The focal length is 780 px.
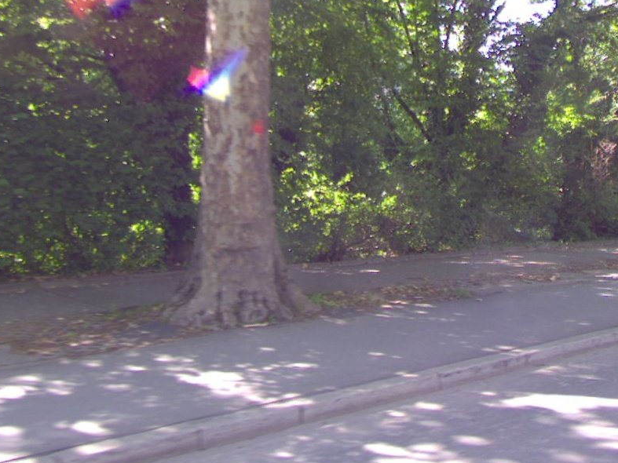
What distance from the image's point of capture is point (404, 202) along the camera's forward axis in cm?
1580

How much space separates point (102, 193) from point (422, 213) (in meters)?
7.41

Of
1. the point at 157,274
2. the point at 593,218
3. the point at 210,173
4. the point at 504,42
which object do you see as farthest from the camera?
the point at 593,218

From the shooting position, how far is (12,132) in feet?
31.6

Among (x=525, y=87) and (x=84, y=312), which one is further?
(x=525, y=87)

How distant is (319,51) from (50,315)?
23.9 ft

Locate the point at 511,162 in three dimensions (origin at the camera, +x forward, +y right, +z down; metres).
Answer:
(17.82, 4.59, -1.53)

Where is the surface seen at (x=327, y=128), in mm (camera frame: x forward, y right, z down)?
(13995, 327, -1800)

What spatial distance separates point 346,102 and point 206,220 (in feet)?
21.4

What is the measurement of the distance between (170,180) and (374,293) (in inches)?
143

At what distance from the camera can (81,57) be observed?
11709 mm

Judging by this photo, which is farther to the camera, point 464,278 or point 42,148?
point 464,278

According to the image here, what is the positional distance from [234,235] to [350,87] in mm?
6755

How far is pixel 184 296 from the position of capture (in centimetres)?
814

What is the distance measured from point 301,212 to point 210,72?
7075 mm

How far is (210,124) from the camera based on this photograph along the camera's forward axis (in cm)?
785

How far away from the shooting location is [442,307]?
9.04m

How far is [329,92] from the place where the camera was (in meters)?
13.6

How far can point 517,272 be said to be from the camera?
1276 cm

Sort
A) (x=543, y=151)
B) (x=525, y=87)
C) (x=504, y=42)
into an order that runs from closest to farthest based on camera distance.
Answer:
(x=504, y=42) → (x=525, y=87) → (x=543, y=151)

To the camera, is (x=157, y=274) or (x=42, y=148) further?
(x=157, y=274)

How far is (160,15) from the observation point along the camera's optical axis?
9.61 m

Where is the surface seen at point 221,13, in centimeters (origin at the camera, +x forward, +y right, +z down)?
(782, -90, -214)
